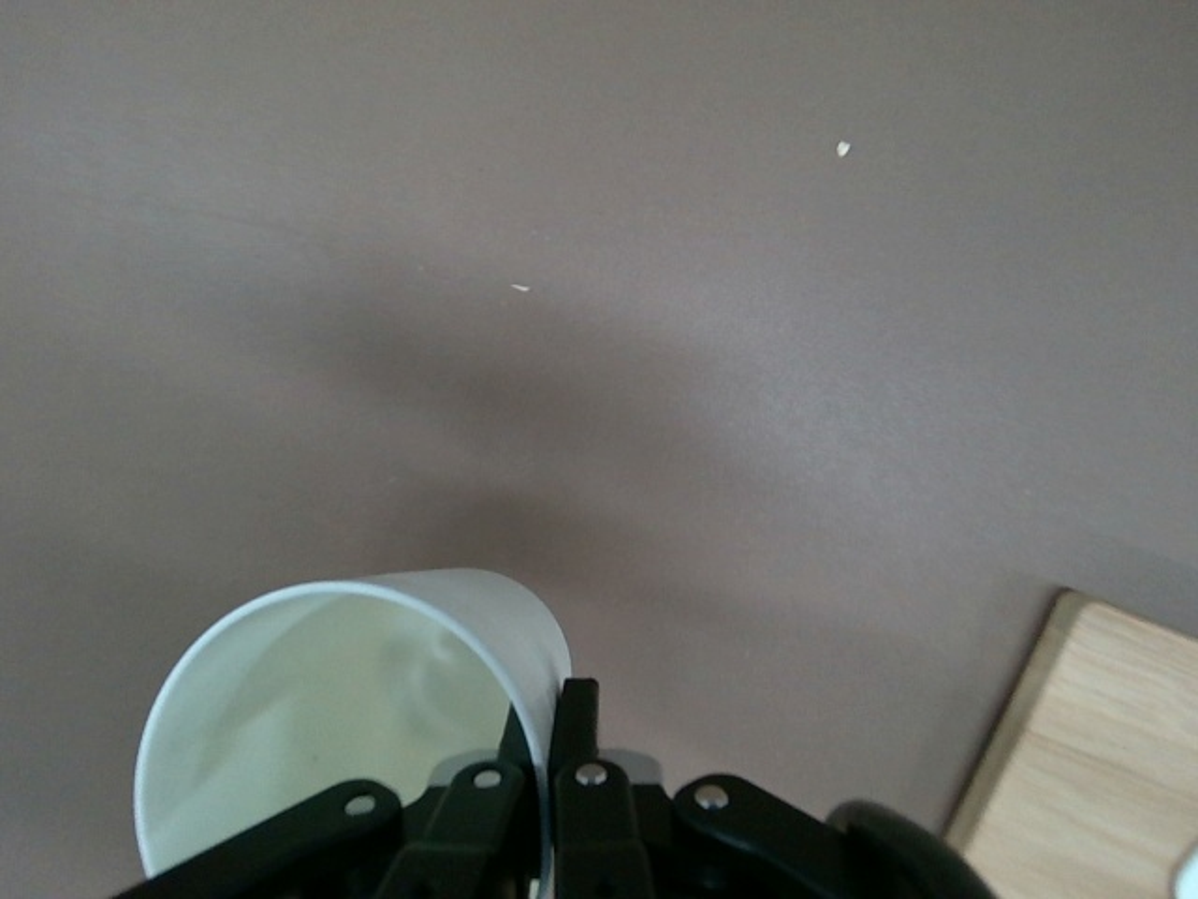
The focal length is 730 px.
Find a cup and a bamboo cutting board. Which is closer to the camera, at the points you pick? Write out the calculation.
Cup: at (330, 682), depth ≈ 18.6 cm
Bamboo cutting board: at (1079, 806), depth ≈ 25.5 cm
Depths: 18.6 < 25.5
Closer: cup
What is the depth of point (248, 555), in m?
0.288
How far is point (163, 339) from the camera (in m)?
0.283
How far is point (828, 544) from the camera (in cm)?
26.9
